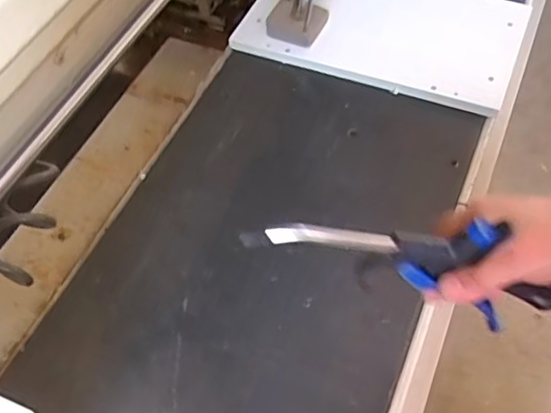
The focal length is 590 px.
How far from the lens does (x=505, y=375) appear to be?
1451 mm

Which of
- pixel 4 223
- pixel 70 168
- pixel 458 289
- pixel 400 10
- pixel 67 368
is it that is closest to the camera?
pixel 458 289

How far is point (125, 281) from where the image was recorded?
2.257ft

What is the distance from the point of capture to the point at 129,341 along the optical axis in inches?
25.06

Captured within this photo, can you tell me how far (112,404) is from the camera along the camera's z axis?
596mm

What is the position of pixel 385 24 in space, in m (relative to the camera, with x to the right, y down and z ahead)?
(0.186, -0.308, 0.993)

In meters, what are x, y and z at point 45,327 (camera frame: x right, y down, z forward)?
(-0.249, 0.131, 0.647)

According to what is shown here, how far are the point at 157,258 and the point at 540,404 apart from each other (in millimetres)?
1155

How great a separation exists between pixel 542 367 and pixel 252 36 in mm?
1111

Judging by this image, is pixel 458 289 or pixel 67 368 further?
pixel 67 368

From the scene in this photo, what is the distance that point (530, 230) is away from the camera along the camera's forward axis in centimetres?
38.5

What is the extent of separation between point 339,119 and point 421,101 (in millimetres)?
120

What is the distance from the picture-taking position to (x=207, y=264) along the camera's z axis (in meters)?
0.688

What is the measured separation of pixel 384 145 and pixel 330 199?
11.2cm

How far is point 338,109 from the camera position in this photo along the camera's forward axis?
2.729 feet

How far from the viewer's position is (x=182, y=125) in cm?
83.4

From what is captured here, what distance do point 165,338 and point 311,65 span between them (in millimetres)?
452

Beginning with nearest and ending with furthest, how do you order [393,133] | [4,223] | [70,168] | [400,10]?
1. [4,223]
2. [393,133]
3. [400,10]
4. [70,168]

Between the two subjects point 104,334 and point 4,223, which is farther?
point 104,334

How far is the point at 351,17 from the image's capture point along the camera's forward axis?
99.7 centimetres

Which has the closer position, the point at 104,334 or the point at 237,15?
the point at 104,334

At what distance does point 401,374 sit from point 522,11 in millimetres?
594

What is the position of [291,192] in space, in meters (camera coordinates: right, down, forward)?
(0.021, -0.018, 0.757)
